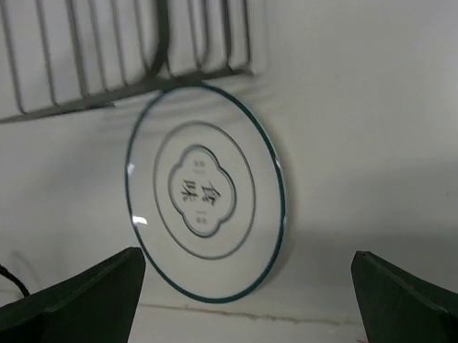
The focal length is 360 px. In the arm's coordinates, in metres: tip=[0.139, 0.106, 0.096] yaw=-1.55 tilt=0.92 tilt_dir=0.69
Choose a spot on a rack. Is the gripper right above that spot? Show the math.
Rack: at (142, 37)
Going straight down, the gripper lands at: (353, 214)
Offset right in the image ≈ -0.200 m
Offset up in the image ≈ 0.138 m
Image right, in the arm's axes = (cos(yaw), sin(yaw)) = (cos(-1.55), sin(-1.55)) = (0.021, -1.000)
Image up, in the arm's axes = (-sin(yaw), cos(yaw)) = (1.000, 0.021)
Move = offset right * image right + offset up * image up = -0.200 * (0.021, -1.000) + 0.138 * (1.000, 0.021) = (0.134, 0.203) m
Target = tip + move = (0.139, 0.106) + (0.134, 0.203) = (0.273, 0.309) m
Distance to move = sqrt(0.134^2 + 0.203^2) = 0.243 m
Lined up (within 0.02 m)? 0.243 >= 0.02, so no
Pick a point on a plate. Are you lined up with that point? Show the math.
Plate: at (205, 181)
Going straight down, the gripper lands at: (353, 214)
Offset right in the image ≈ -0.128 m
Offset up in the image ≈ 0.013 m
Image right, in the arm's axes = (cos(yaw), sin(yaw)) = (cos(-1.55), sin(-1.55)) = (0.021, -1.000)
Image up, in the arm's axes = (-sin(yaw), cos(yaw)) = (1.000, 0.021)
Move = offset right * image right + offset up * image up = -0.128 * (0.021, -1.000) + 0.013 * (1.000, 0.021) = (0.010, 0.128) m
Target = tip + move = (0.139, 0.106) + (0.010, 0.128) = (0.149, 0.234) m
Distance to move = sqrt(0.010^2 + 0.128^2) = 0.128 m
Lined up (within 0.02 m)? 0.128 >= 0.02, so no
